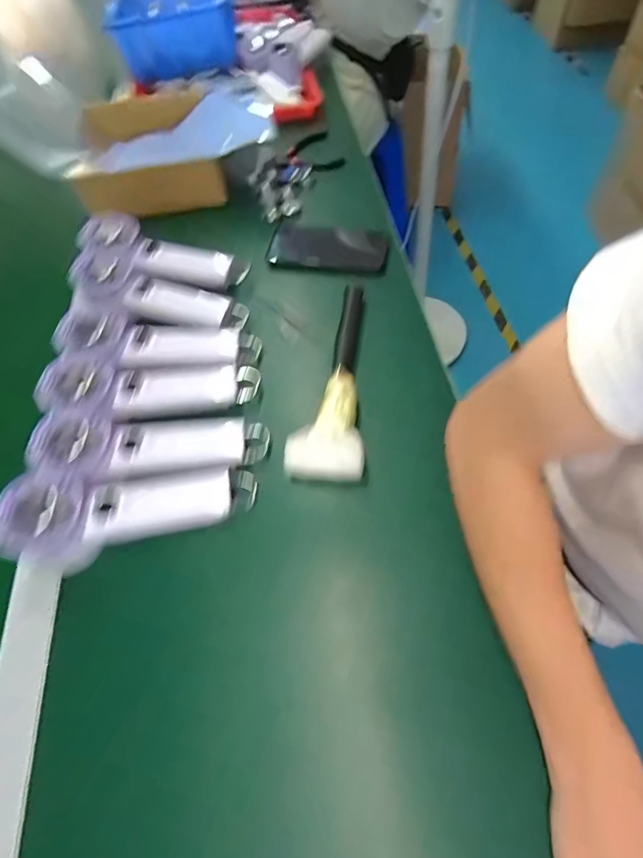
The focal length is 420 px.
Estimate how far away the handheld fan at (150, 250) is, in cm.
53.2
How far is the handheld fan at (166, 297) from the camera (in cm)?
49.8
